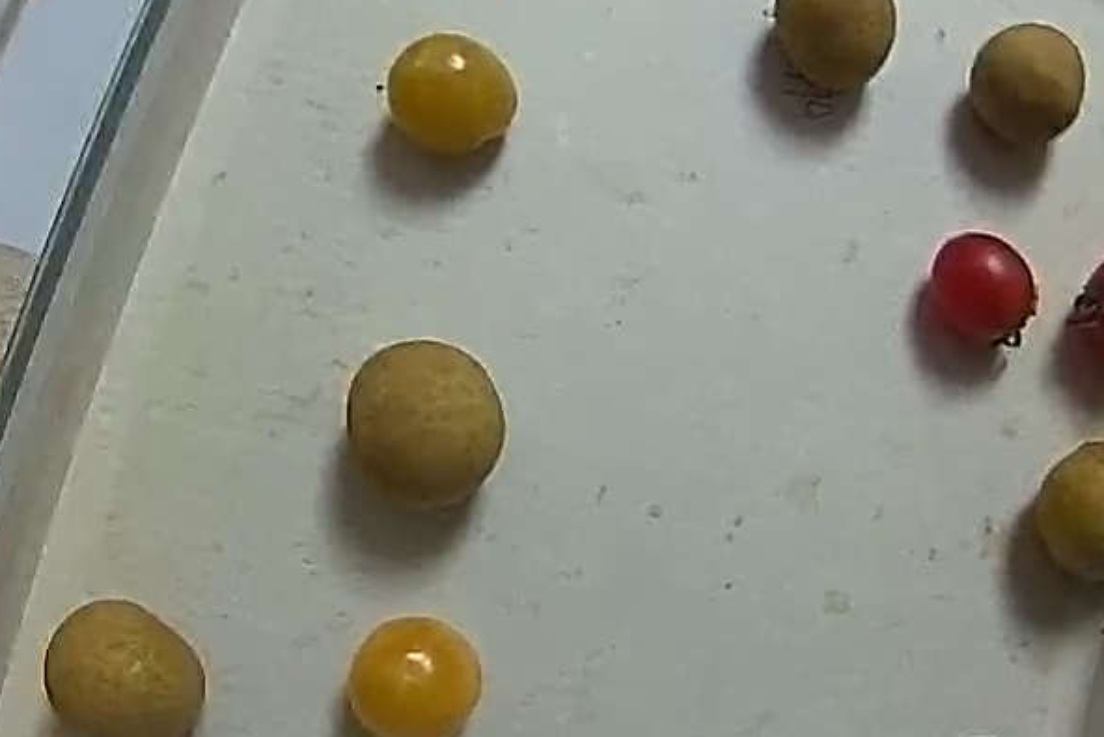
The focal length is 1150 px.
Would a robot that believes the brown round fruit located at (x=426, y=417) is further right than the tan fruit located at (x=125, y=678) in this view be mistaken? -> no
If a caption for this image read 'the tan fruit located at (x=125, y=678) is on the right, the yellow cherry tomato located at (x=416, y=678) is on the left', would the caption contain an error? -> yes
